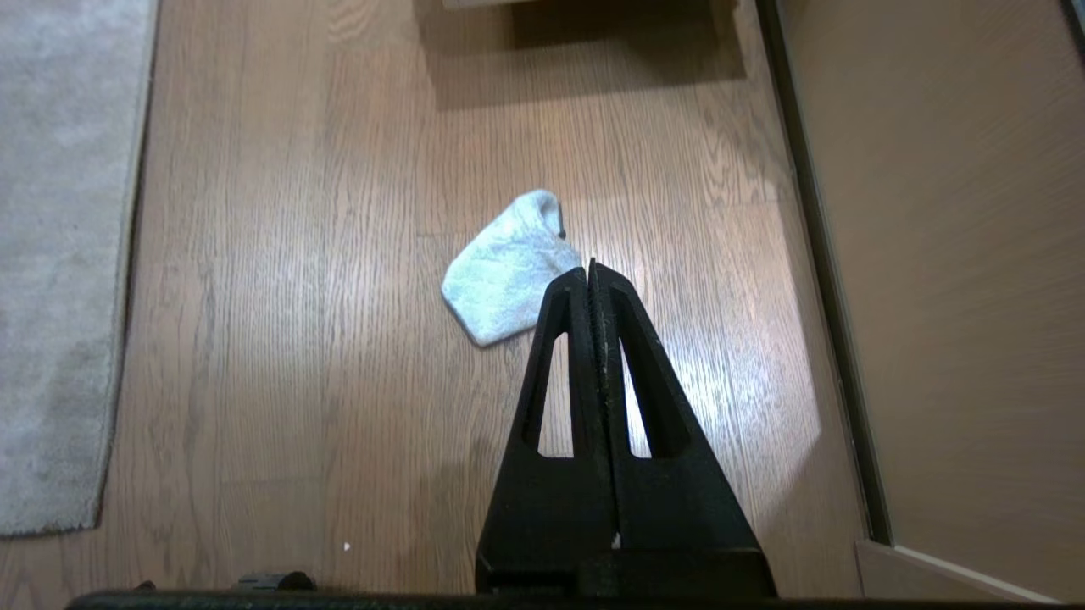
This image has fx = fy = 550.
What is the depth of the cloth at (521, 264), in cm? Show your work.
Physical size: about 17.2 cm
Edges: (462, 324), (562, 223)
Apparent size = sqrt((562 - 462)^2 + (324 - 223)^2) = 142 px
Depth = focal length * physical size / apparent size = 550 * 17.2 / 142 = 66.6 cm
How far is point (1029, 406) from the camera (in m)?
0.375
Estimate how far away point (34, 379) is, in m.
0.686
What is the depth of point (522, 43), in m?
0.777
